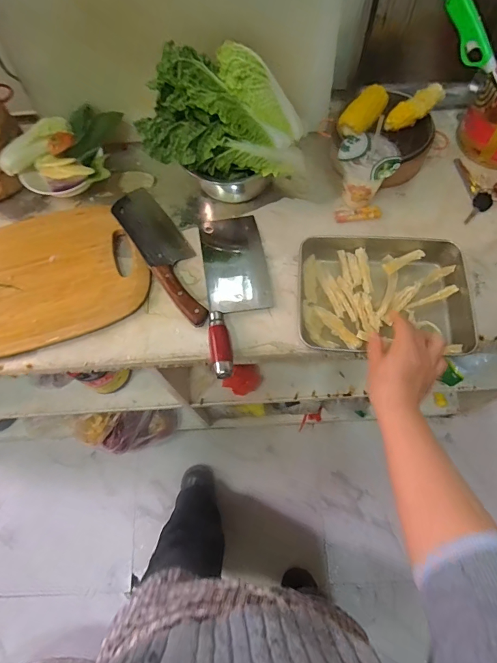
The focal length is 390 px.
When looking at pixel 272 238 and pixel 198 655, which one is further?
pixel 272 238

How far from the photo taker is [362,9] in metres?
0.606

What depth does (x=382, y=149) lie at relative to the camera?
592 millimetres

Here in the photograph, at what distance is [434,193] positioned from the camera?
67.6 centimetres

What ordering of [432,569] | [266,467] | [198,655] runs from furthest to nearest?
[266,467], [432,569], [198,655]

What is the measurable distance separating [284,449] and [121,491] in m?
0.504

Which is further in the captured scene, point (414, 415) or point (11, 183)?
point (11, 183)

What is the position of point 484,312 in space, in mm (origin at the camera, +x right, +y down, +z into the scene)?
(362, -30, 596)

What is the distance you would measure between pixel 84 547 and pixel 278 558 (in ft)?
1.855

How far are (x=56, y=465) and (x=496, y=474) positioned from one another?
1320mm

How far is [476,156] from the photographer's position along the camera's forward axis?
0.697 metres

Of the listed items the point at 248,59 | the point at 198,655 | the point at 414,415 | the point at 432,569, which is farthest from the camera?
the point at 248,59

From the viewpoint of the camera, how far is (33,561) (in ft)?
3.676

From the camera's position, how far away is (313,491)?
1.176 meters

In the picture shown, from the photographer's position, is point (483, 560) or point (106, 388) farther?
point (106, 388)

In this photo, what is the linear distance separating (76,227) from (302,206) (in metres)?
0.384

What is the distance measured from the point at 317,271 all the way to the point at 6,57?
0.618m

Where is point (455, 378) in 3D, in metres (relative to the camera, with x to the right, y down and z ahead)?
(0.437, 0.099, 0.822)

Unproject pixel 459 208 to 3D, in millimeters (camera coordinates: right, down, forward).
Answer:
(359, -208, 659)

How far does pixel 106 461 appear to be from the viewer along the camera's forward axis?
1.177 metres

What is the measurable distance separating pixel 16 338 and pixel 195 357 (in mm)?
275

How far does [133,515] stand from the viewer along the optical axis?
113.3 cm

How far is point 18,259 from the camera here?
0.634 meters
